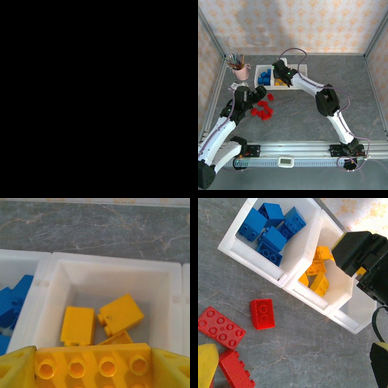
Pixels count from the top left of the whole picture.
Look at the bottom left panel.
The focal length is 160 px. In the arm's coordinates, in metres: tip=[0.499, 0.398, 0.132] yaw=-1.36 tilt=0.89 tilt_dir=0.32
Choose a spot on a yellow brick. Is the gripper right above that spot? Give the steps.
Yellow brick: pixel (92, 366)
Going straight down, the gripper lands at: (94, 355)
Gap right in the image ~ 0.000 m
Gap up in the image ~ -0.006 m
Image right, in the arm's axes = (cos(yaw), sin(yaw)) = (cos(-1.36), sin(-1.36)) = (0.209, -0.978)
Image up, in the arm's axes = (-sin(yaw), cos(yaw)) = (0.978, 0.209)
Move = gap right * image right + gap up * image up = 0.000 * (0.209, -0.978) + (-0.006) * (0.978, 0.209) = (-0.006, -0.001) m
Goal = tip + move = (0.499, 0.398) + (-0.006, -0.001) = (0.493, 0.397) m
Length of the move = sqrt((-0.006)**2 + (-0.001)**2) = 0.006 m
Lined up (within 0.02 m)? 0.006 < 0.02, so yes
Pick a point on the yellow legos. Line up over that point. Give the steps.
Yellow legos: pixel (121, 313)
Going straight down, the gripper lands at: (94, 355)
Gap right in the image ~ 0.019 m
Gap up in the image ~ 0.047 m
Image right, in the arm's axes = (cos(yaw), sin(yaw)) = (cos(-1.36), sin(-1.36)) = (0.209, -0.978)
Image up, in the arm's axes = (-sin(yaw), cos(yaw)) = (0.978, 0.209)
Move = gap right * image right + gap up * image up = 0.019 * (0.209, -0.978) + 0.047 * (0.978, 0.209) = (0.050, -0.009) m
Goal = tip + move = (0.499, 0.398) + (0.050, -0.009) = (0.549, 0.389) m
Length of the move = sqrt(0.050**2 + (-0.009)**2) = 0.051 m
Already lined up (within 0.02 m)? 0.051 >= 0.02, so no
